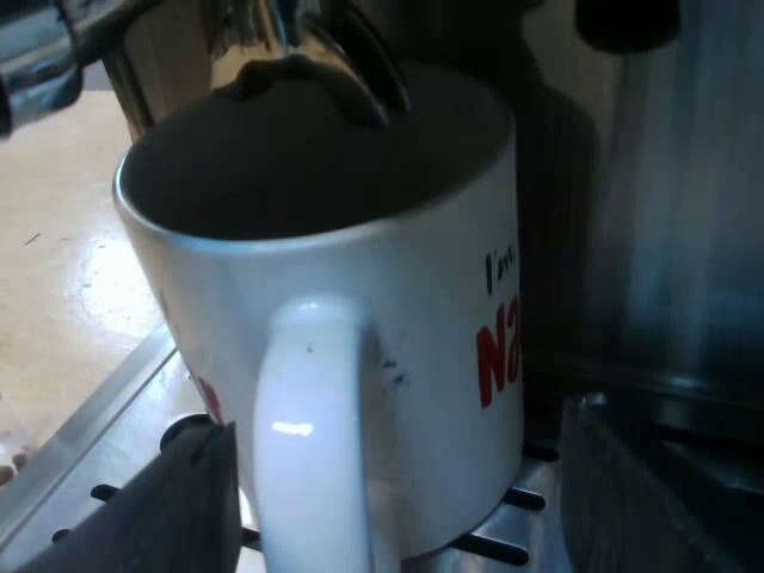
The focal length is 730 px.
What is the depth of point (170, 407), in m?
0.23
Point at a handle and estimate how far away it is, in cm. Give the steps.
Pixel: (316, 525)
Endpoints: (254, 447), (361, 434)
Size in pixels = sqrt((361 - 254)**2 + (447 - 434)**2) = 108 px
Actual size ~ 1.6 cm
Depth = focal length * actual size / size in pixels = 730 * 1.6 / 108 = 10.8 cm
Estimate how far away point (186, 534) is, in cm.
9.2
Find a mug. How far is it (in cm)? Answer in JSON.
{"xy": [330, 263], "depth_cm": 12.1}
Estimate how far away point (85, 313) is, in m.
0.37
